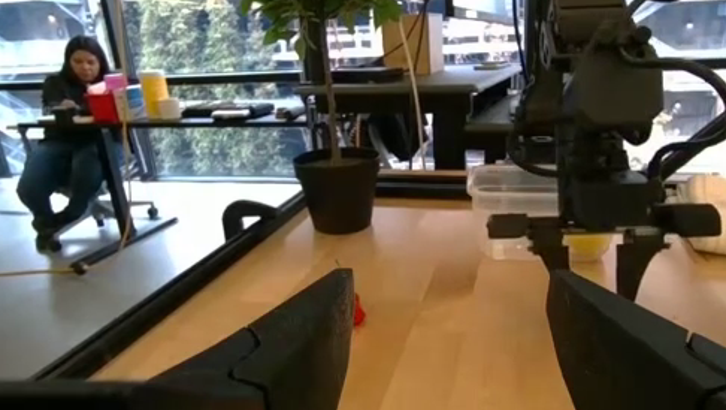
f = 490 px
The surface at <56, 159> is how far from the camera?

235.2 centimeters

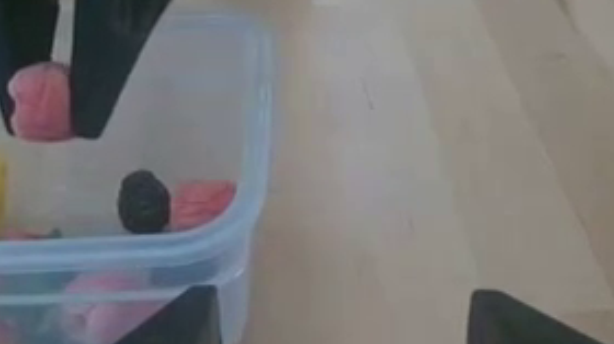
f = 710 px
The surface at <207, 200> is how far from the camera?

27.8 centimeters

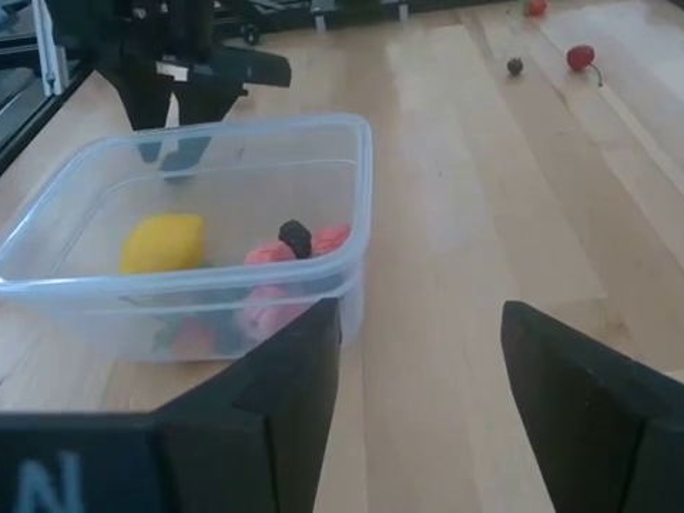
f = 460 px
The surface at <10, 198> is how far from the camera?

41.1 centimeters

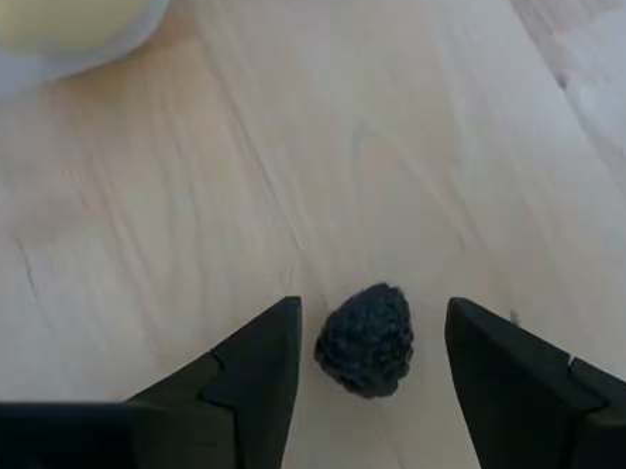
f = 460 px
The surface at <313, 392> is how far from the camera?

11.8 centimeters

